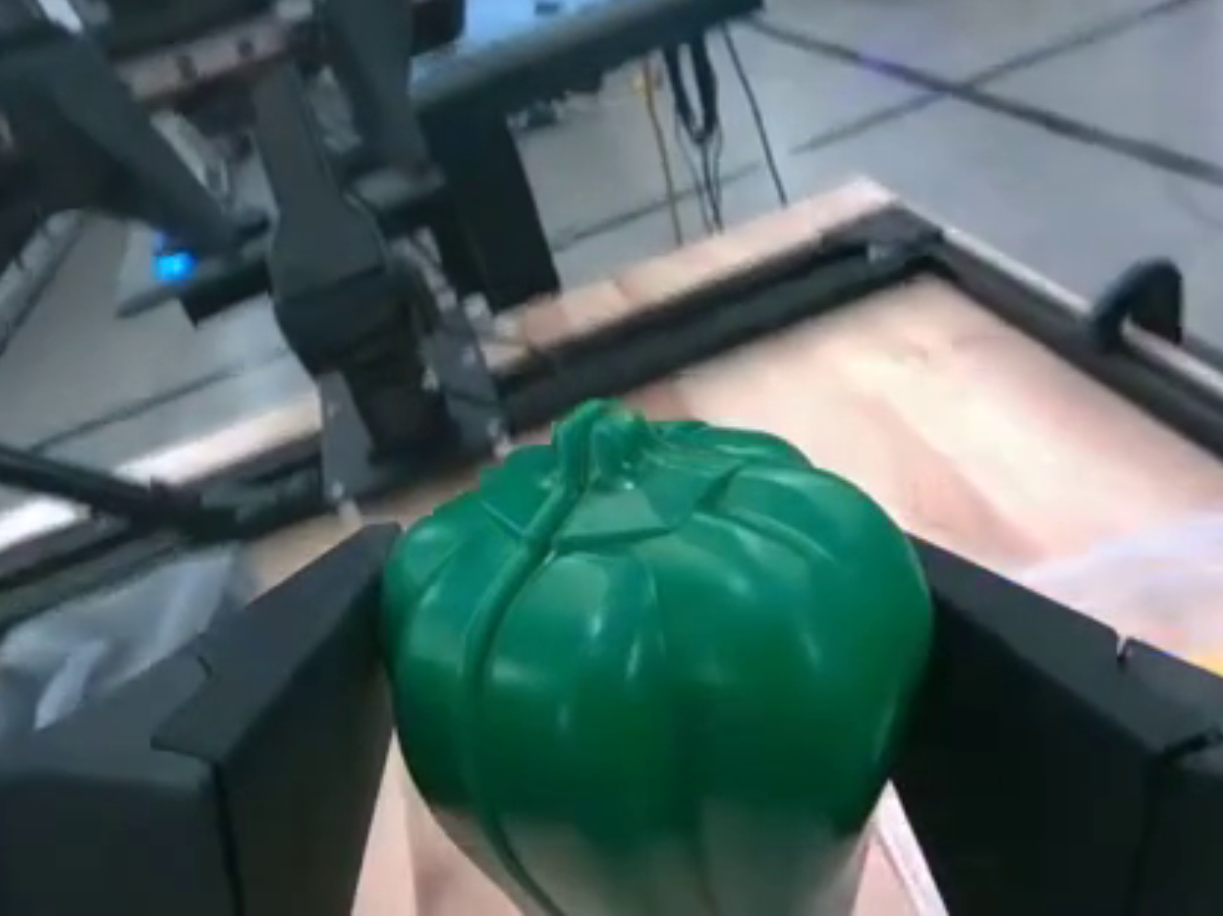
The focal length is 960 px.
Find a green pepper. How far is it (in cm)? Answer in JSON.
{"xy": [661, 608], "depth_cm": 7.2}
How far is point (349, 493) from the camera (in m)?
0.603
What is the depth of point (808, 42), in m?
4.088
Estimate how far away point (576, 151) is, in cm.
382.7
